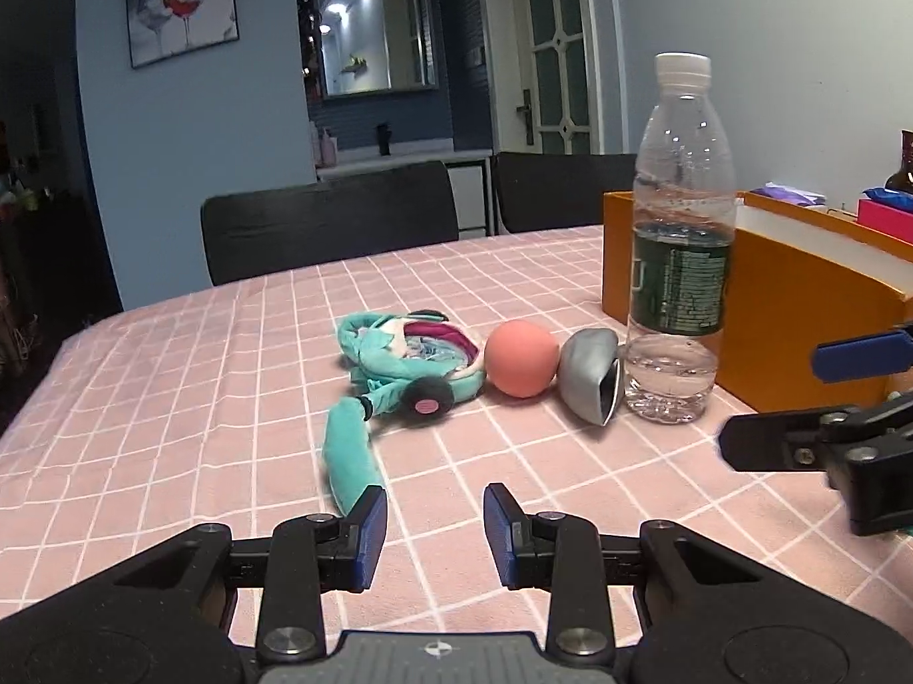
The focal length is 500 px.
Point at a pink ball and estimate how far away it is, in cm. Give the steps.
Position in the image: (521, 358)
Edge pixels: (511, 398), (531, 321)
Apparent span = √((531 − 511)² + (398 − 321)²) = 80 px
Physical span ≈ 5.1 cm
Distance = focal length × physical span ÷ apparent span = 500 × 5.1 ÷ 80 = 31.9 cm
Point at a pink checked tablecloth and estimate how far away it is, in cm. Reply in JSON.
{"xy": [168, 414], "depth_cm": 35.5}
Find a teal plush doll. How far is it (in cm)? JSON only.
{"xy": [398, 365], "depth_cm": 30.9}
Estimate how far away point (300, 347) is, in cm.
44.4
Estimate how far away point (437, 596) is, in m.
0.197
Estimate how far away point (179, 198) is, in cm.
166.3
